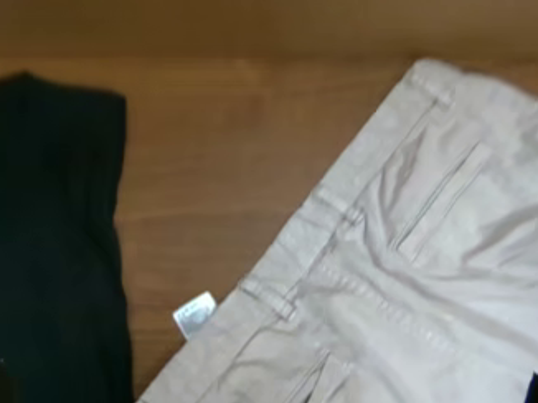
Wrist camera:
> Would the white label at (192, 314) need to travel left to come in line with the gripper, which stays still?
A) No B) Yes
A)
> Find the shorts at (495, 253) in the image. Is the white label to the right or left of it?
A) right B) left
B)
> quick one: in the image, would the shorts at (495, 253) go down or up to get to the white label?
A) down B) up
A)
